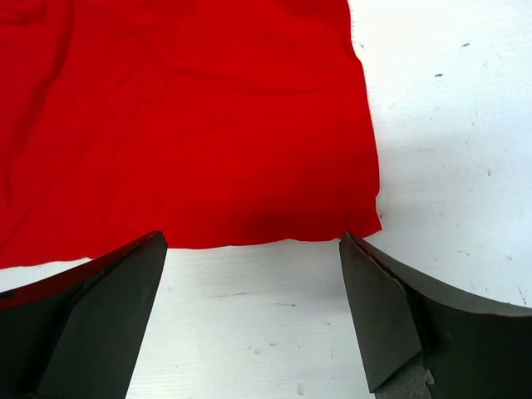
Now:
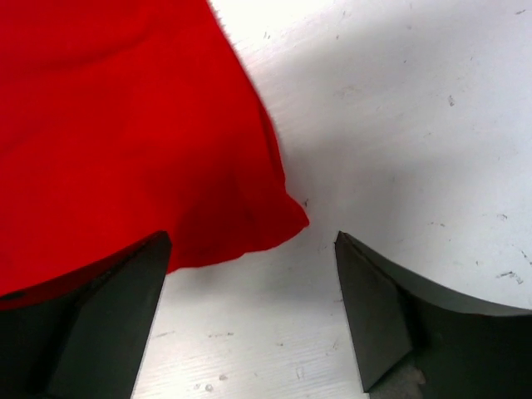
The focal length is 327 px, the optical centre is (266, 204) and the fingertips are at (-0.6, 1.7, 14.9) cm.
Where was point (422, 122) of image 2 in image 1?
[468, 181]
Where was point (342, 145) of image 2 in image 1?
[415, 183]
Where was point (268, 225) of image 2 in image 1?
[355, 223]
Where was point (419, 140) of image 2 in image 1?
[464, 192]
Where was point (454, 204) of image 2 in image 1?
[478, 241]
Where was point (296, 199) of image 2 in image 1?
[377, 210]
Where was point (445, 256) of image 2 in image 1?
[465, 278]
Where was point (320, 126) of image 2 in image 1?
[405, 168]
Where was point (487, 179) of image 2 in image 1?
[502, 229]
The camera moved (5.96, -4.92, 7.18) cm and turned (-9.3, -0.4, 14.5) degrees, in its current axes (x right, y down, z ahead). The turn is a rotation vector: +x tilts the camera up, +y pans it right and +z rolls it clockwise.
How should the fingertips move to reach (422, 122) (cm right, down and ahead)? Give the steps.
In image 1: (468, 181)
Lens distortion: small
Without the rotation = (468, 181) rotated by (9.3, 0.4, -14.5) degrees = (459, 74)
Parallax in y = 74 − 122 = -48 px
Pixels from centre = 74 − 204 = -130 px
Depth = (focal length × move down − pixels from centre × move ahead) ÷ parallax = (327 × (-4.92) − (-130) × 7.18) ÷ (-48) = (-1608.84 − (-933.4)) ÷ (-48) = -675.44 ÷ (-48) = 14.1 cm
Right of the camera = (x − centre x) × depth ÷ focal length = (422 − 266) × 14.1 ÷ 327 = 6.7 cm
Down from the camera = (y − centre y) × depth ÷ focal length = (122 − 204) × 14.1 ÷ 327 = -3.5 cm
Offset = (right, down, depth) − fingertips = (6.7, -3.5, 14.1) − (-0.6, 1.7, 14.9) = (7.3, -5.2, -0.8) cm
Between the fingers? no
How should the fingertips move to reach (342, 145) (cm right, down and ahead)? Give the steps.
In image 1: (415, 183)
Lens distortion: small
Without the rotation = (415, 183) rotated by (9.3, 0.4, -14.5) degrees = (406, 90)
Parallax in x = 406 − 342 = 64 px
Pixels from centre = 406 − 266 = 140 px
Depth = (focal length × move right − pixels from centre × move ahead) ÷ parallax = (327 × 5.96 − 140 × 7.18) ÷ 64 = (1948.92 − 1005.2) ÷ 64 = 943.72 ÷ 64 = 14.7 cm
Right of the camera = (x − centre x) × depth ÷ focal length = (342 − 266) × 14.7 ÷ 327 = 3.4 cm
Down from the camera = (y − centre y) × depth ÷ focal length = (145 − 204) × 14.7 ÷ 327 = -2.7 cm
Offset = (right, down, depth) − fingertips = (3.4, -2.7, 14.7) − (-0.6, 1.7, 14.9) = (4.0, -4.4, -0.2) cm
Between the fingers? no
